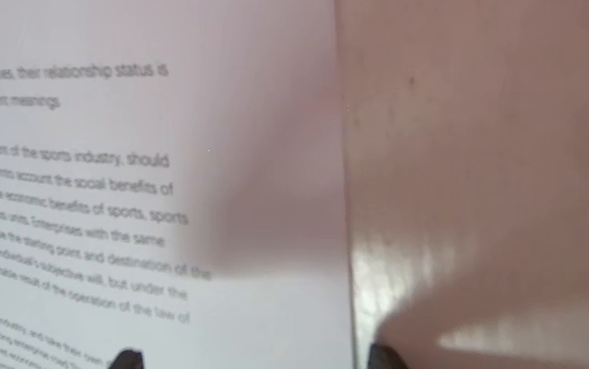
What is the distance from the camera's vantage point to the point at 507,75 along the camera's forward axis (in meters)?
0.07

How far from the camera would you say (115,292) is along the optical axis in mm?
127

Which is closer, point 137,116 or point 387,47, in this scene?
point 387,47

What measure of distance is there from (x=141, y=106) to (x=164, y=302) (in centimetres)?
4.9

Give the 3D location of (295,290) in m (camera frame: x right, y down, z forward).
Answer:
(0.000, 0.020, 0.105)

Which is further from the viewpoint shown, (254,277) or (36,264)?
(36,264)

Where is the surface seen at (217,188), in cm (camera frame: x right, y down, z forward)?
(-1.7, 0.0, 10.1)

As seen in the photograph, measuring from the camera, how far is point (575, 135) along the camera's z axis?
73 millimetres

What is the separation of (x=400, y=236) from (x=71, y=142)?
0.08m

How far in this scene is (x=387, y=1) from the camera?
73 mm

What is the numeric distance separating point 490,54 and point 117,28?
0.07 metres

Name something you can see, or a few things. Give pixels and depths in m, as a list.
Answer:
- files (69, 155): 0.113 m

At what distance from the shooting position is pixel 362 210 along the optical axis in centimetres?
9.1

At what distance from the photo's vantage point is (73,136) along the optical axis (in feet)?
0.36

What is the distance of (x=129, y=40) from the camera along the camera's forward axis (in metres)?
0.09

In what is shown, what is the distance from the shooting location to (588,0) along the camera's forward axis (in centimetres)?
6.5

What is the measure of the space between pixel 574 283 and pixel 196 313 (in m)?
0.08

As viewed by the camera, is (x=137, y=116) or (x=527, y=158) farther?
(x=137, y=116)
